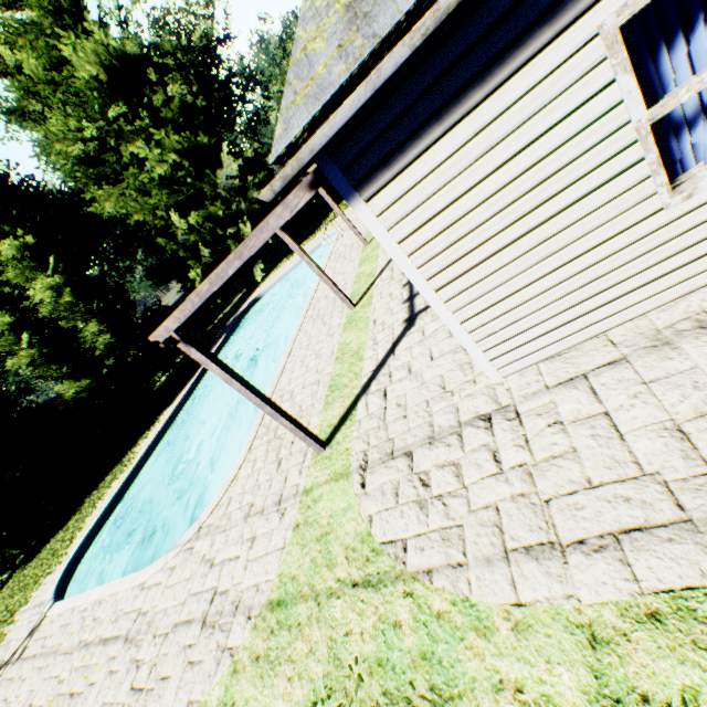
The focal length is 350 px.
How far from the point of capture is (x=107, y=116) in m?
23.8

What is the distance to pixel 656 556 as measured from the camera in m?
2.40

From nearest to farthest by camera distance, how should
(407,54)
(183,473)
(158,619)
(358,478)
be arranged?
(407,54), (358,478), (158,619), (183,473)

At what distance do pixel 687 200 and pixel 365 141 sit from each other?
2788 mm

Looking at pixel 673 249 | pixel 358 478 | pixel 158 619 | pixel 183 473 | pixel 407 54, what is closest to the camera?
pixel 407 54

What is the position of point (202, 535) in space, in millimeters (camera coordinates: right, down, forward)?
(-2983, 3594, 6992)

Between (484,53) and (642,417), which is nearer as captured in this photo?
(484,53)

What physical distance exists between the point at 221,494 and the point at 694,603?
7446 mm

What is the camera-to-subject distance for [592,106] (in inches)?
106

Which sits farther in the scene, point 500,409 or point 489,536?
point 500,409

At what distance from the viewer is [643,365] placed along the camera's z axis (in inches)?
131

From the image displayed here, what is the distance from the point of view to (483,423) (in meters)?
4.14

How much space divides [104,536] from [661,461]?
17.2 m

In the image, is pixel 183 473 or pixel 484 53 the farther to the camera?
pixel 183 473

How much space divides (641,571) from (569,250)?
8.68 feet

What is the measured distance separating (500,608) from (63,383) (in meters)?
26.8

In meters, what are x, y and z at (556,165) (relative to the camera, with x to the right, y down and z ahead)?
(1.69, -1.57, 2.96)

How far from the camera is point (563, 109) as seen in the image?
2729mm

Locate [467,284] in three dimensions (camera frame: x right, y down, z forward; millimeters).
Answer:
(1192, -720, 3686)

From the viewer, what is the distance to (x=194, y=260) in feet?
96.7

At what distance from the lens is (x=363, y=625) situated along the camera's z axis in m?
3.48

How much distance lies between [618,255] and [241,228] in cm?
2629

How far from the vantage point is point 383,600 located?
11.6 ft
